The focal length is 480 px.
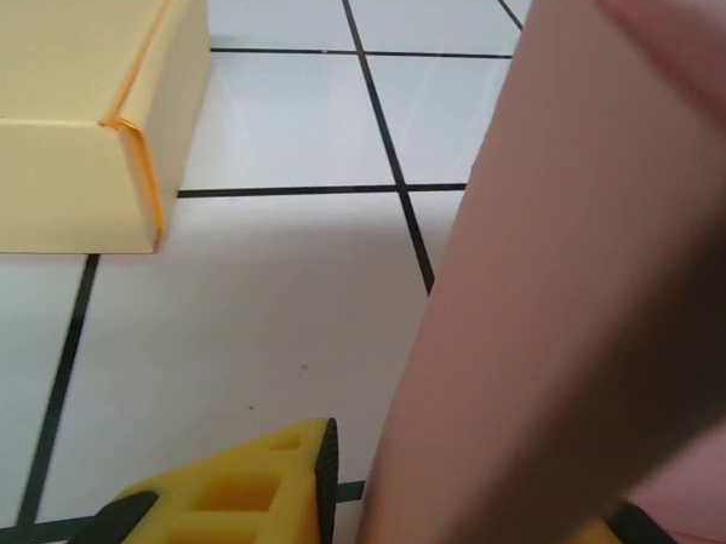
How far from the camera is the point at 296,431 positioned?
0.277ft

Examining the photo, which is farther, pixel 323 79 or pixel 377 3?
pixel 377 3

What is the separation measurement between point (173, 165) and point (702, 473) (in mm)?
165

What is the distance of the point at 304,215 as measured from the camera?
0.161 metres

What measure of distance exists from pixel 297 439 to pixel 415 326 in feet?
0.206

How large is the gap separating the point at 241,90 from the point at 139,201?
0.096 metres

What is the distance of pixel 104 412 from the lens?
4.46 inches

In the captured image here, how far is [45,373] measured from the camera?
11.8 cm

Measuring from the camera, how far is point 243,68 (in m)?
0.215

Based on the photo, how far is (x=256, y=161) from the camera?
17.6 centimetres

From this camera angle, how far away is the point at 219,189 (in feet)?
0.541

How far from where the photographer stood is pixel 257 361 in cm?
12.6

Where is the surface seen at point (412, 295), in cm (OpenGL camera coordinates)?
(1.5, -0.7, -14.5)

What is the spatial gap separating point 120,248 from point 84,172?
0.088 feet

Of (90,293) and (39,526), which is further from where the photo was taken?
(90,293)

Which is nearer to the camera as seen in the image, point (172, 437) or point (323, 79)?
point (172, 437)

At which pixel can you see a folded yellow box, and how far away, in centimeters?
(51, 119), 11.2 centimeters

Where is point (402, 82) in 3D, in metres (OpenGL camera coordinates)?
(0.019, 0.088, -0.222)

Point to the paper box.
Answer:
(584, 276)
